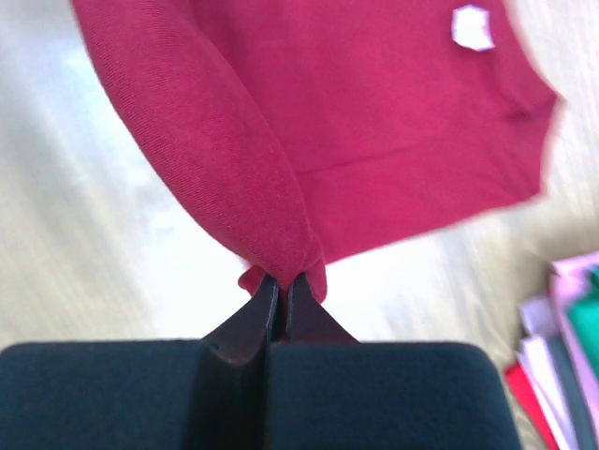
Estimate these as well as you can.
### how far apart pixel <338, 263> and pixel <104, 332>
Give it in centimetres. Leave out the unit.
20.2

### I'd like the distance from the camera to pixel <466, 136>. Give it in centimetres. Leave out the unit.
28.8

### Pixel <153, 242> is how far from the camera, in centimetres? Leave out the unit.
28.9

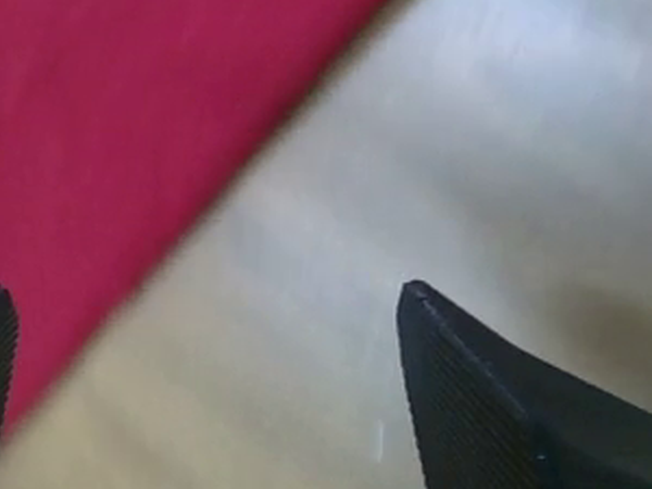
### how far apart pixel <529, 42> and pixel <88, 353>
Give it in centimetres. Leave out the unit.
16.1

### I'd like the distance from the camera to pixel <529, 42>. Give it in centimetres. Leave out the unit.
18.2

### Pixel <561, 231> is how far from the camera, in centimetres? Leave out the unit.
18.3

